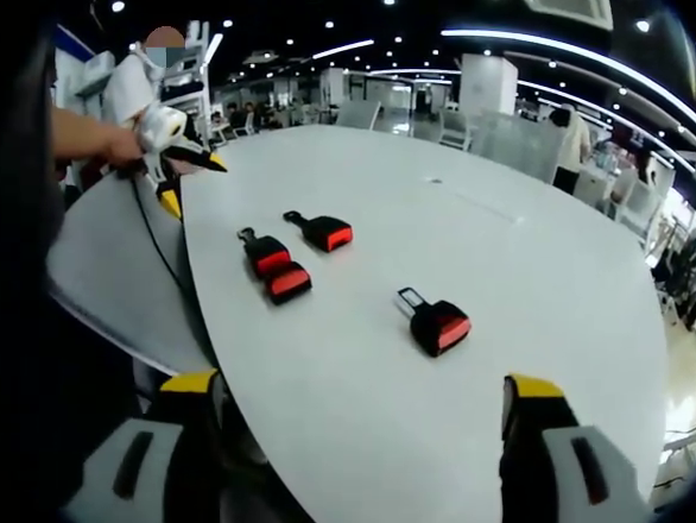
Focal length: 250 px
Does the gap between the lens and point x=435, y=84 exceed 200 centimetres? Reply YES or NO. YES.
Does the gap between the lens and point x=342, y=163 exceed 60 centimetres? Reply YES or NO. YES.
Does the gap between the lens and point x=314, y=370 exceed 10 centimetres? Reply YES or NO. YES.
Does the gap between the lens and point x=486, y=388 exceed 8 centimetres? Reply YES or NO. YES.
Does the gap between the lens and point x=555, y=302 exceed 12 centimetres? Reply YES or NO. YES.
